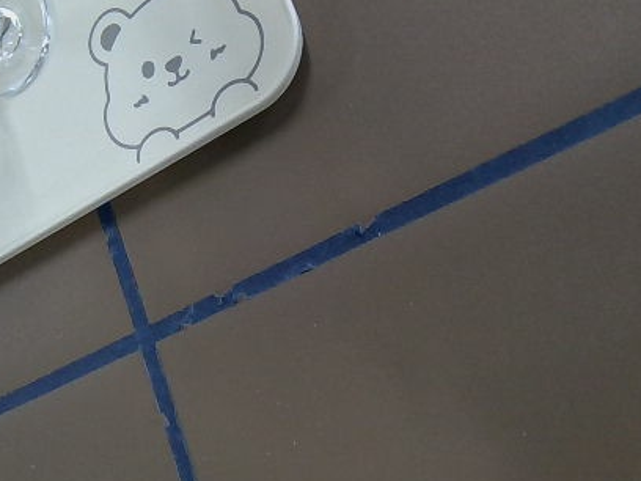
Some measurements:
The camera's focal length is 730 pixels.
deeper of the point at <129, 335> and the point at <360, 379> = The point at <129, 335>
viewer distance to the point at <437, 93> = 0.330 m
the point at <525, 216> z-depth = 0.309 m
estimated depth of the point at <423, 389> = 0.317 m
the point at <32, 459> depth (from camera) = 0.399 m
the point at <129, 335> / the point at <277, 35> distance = 0.172 m
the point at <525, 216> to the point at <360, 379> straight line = 0.101 m
